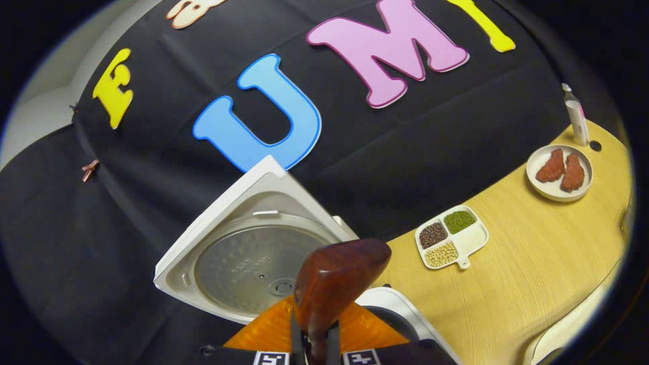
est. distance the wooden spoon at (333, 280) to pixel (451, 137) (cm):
59.0
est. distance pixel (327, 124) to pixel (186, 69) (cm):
45.3
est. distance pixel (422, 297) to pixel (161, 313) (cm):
103.0
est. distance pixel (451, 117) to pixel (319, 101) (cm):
35.4
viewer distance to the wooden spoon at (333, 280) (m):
0.071
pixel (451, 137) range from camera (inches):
20.0
